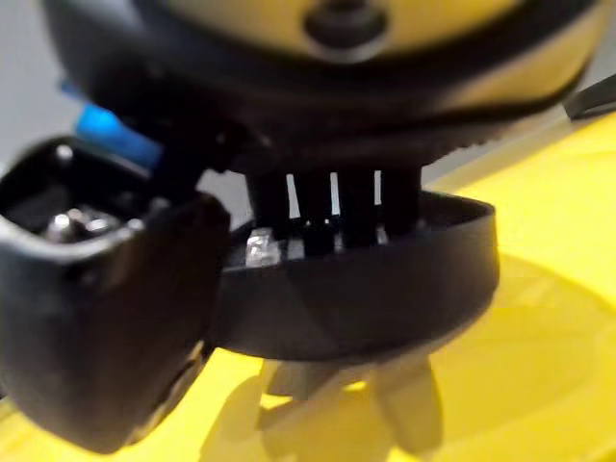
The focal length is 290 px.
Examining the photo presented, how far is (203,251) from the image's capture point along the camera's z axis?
0.062 meters

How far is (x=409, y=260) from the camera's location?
79 mm

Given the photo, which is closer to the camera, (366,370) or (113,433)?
(113,433)

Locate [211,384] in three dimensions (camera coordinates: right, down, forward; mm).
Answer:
(-53, 77, 149)

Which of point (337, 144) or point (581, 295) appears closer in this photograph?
point (337, 144)

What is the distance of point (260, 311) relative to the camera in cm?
8.4

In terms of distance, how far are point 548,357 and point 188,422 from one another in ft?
0.457

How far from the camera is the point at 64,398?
4.7 cm

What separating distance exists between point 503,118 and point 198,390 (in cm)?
16.8

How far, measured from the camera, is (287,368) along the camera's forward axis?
134 mm

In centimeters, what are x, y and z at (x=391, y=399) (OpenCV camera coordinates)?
(2.4, 5.2, 9.1)

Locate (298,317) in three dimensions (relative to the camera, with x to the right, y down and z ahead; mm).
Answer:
(-4, 23, 83)

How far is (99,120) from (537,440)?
4.38 inches

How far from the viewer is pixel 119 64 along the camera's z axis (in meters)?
0.045

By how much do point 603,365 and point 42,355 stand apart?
11.8 cm

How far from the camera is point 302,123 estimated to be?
0.055 metres

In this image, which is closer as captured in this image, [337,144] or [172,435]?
[337,144]

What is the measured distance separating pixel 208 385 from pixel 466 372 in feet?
0.404

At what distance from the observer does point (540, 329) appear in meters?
0.090

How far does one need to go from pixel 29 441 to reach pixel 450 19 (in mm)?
292

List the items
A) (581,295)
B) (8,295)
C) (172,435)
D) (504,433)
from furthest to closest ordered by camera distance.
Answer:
(172,435)
(581,295)
(504,433)
(8,295)

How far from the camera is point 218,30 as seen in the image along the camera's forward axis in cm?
4.3

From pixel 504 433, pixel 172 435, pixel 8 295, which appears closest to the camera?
pixel 8 295
